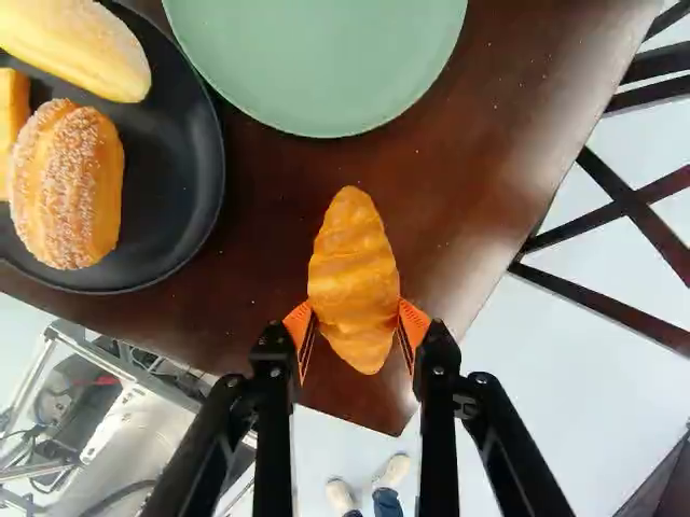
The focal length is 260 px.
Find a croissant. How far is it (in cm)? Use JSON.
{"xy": [354, 270], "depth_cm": 15.9}
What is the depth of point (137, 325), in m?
0.275
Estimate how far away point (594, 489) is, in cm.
146.6
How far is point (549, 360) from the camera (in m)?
1.196
